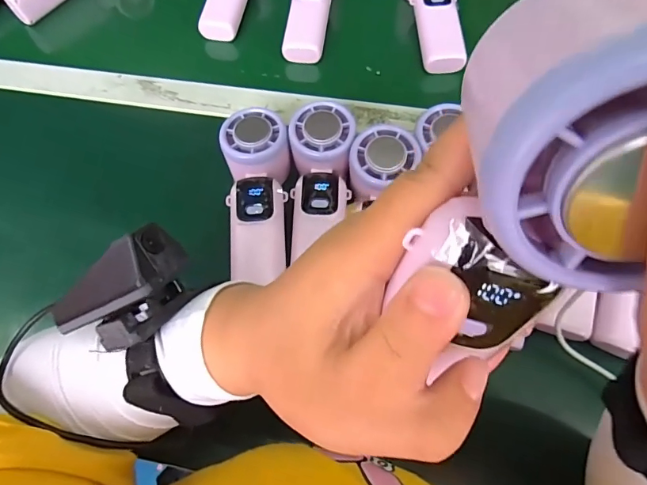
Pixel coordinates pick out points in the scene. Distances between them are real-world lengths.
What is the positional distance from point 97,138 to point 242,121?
318 mm

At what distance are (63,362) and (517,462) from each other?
28.8 centimetres

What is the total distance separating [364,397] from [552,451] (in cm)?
23.8

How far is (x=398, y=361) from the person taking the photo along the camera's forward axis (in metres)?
0.123

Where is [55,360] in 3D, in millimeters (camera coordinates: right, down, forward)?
(-144, 62, 238)

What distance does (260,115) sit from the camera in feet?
1.206

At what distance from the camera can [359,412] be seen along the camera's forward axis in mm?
129

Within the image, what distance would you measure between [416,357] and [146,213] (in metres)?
0.612

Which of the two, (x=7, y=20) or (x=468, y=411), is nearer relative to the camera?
(x=468, y=411)

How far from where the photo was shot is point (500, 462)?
1.035ft

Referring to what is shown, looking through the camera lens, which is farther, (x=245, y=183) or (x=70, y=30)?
(x=70, y=30)

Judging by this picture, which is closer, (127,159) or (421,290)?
(421,290)

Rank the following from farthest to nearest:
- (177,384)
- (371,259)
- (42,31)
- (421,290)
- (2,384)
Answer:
(42,31)
(2,384)
(177,384)
(371,259)
(421,290)

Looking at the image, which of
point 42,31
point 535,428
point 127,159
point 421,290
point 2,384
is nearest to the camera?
point 421,290

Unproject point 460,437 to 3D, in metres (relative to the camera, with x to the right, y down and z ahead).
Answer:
(0.037, 0.053, 0.127)

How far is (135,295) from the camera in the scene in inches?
7.34

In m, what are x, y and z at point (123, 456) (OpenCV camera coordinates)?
(-0.107, 0.113, 0.244)

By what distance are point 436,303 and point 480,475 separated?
0.838 ft

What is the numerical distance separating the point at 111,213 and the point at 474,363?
59.6 cm

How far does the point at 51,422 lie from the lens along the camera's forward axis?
0.756 ft

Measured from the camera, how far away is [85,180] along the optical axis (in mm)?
570

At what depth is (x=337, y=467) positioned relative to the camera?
0.253 meters

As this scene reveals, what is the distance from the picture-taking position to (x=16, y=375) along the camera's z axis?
0.242 m
